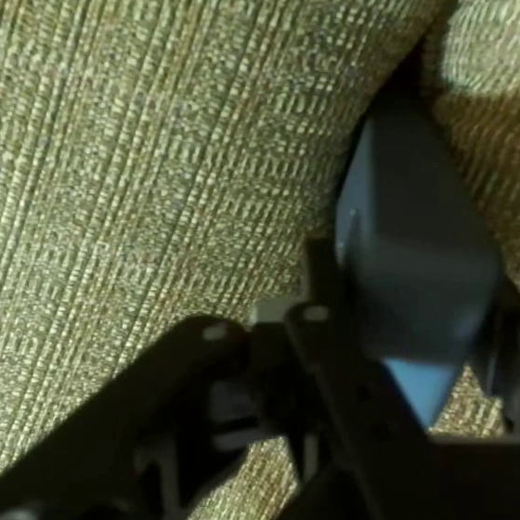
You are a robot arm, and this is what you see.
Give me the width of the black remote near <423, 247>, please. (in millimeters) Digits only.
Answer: 31
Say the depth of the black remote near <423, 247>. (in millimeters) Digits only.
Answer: 137
